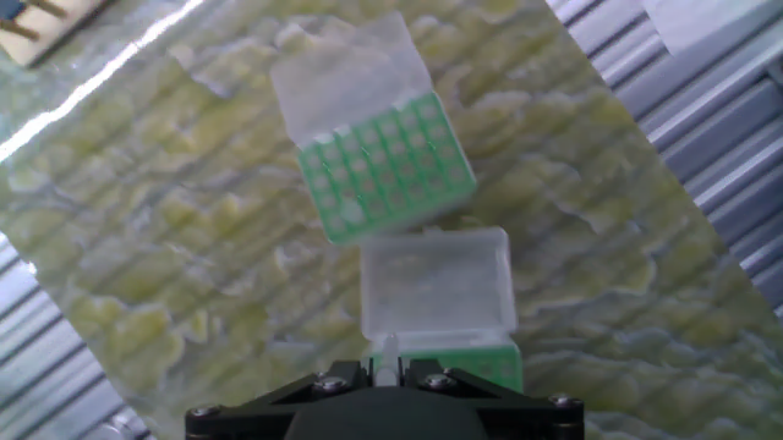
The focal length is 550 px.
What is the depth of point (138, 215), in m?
0.593
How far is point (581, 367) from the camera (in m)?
0.570
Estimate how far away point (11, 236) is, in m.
0.603
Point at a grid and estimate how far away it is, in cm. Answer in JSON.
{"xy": [387, 171], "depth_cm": 43.9}
